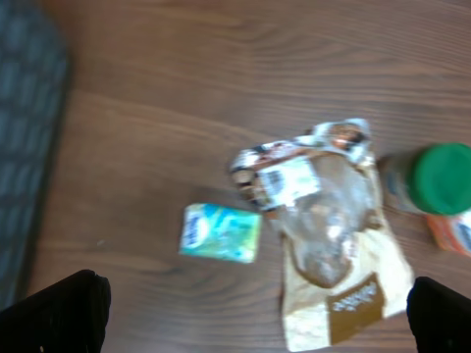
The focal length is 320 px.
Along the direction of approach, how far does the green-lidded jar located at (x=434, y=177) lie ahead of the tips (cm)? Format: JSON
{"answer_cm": 18.0}
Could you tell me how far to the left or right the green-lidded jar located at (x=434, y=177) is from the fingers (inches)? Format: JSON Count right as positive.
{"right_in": 6.2}
